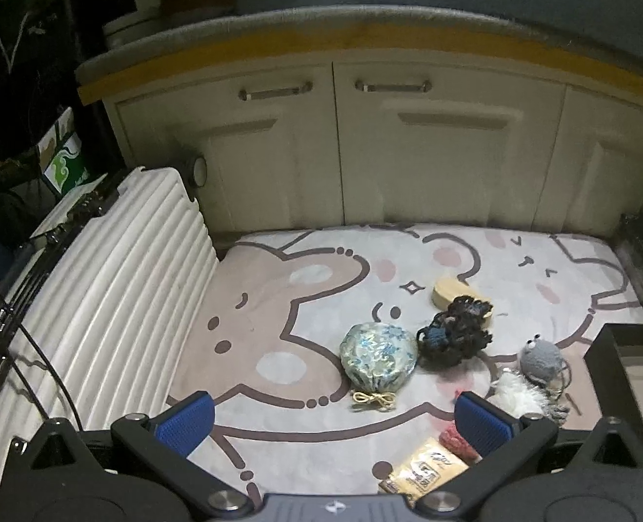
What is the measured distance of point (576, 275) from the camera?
50.5cm

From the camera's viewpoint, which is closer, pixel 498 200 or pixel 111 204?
pixel 111 204

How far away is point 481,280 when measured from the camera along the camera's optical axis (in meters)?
0.515

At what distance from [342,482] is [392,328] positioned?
0.622 feet

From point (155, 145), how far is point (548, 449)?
63.1 cm

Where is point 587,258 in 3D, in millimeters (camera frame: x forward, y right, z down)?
(534, 482, -22)

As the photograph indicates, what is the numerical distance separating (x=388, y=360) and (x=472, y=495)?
1.118ft

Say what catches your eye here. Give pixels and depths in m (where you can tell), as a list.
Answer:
- tan block [452,291]
- grey knitted toy [543,359]: 0.337 m
- floral drawstring pouch [378,361]: 0.385 m
- bear-print mat [287,296]: 0.527 m
- white pompom [518,393]: 0.303 m
- yellow packet [426,471]: 0.284 m

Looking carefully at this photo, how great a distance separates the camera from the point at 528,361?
348 millimetres

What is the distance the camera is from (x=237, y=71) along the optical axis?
459 mm

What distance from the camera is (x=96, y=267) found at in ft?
1.082

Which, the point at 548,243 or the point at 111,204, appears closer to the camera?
the point at 111,204

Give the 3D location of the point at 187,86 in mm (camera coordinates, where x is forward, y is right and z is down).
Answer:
(477, -201, -268)

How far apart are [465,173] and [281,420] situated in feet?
1.508

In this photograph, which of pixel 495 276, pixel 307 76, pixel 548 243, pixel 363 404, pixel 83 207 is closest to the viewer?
pixel 363 404

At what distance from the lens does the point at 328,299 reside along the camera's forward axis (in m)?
0.510

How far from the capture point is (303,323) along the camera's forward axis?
18.98 inches

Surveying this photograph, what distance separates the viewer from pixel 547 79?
0.412m
